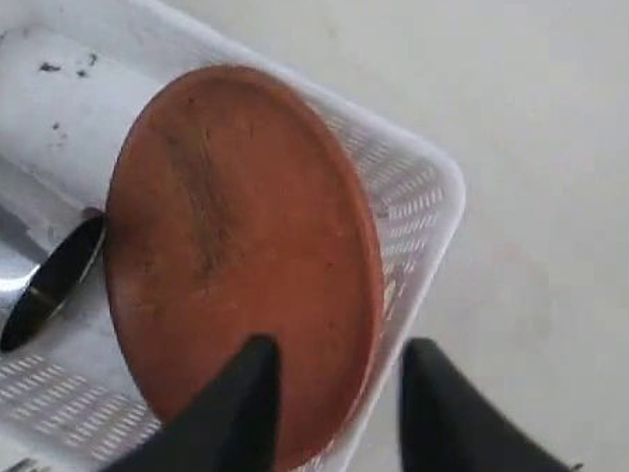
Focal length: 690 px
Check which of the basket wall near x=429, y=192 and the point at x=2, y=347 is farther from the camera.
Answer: the basket wall near x=429, y=192
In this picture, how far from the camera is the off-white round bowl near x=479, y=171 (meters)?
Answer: I'd need a view that shows the off-white round bowl, and this one doesn't.
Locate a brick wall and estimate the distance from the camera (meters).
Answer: No brick wall in view, so I can't say.
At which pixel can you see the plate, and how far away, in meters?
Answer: x=241, y=257, 0.227 m
